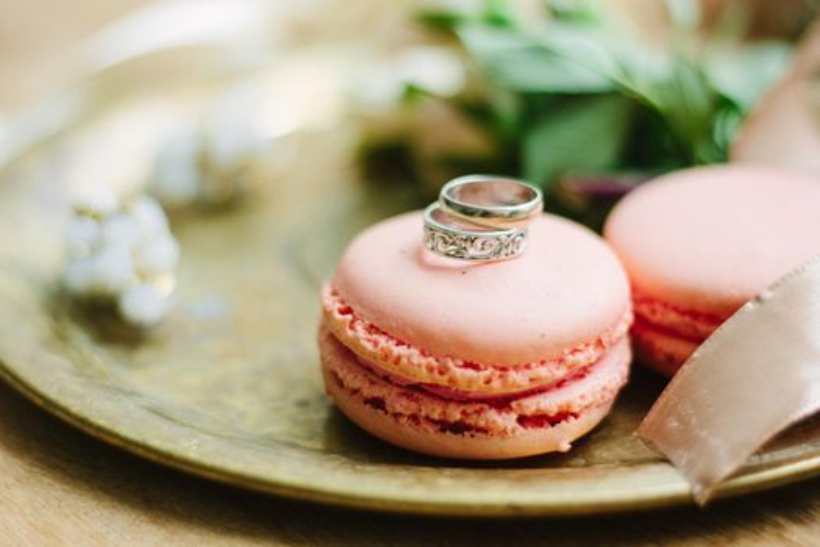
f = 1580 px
<question>Tell me how long the silver ring at 491,200 is, end to end. Roughly is fine.</question>
<answer>19 millimetres</answer>
<question>From the camera, how far is the silver ring at 491,200?
A: 50 millimetres
B: 164 millimetres
C: 298 millimetres
D: 91 millimetres</question>
<answer>C: 298 millimetres</answer>
<question>Tell me the actual length of the macaron bottom shell at 472,419.
A: 22 millimetres
B: 10 millimetres
C: 47 millimetres</question>
<answer>C: 47 millimetres</answer>
<question>Work out how long the macaron top shell at 484,291 is.
A: 51 millimetres
B: 107 millimetres</question>
<answer>A: 51 millimetres</answer>
<question>The pink macaron at 475,341 length?
A: 198 millimetres
B: 102 millimetres
C: 53 millimetres
D: 27 millimetres</question>
<answer>C: 53 millimetres</answer>
